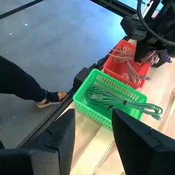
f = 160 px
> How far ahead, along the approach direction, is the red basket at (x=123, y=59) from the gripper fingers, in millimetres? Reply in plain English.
The approach depth from the fingertips to the red basket at (x=123, y=59) is about 377 millimetres.
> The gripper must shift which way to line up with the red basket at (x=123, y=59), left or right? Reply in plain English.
The side of the gripper that the red basket at (x=123, y=59) is on is the right.
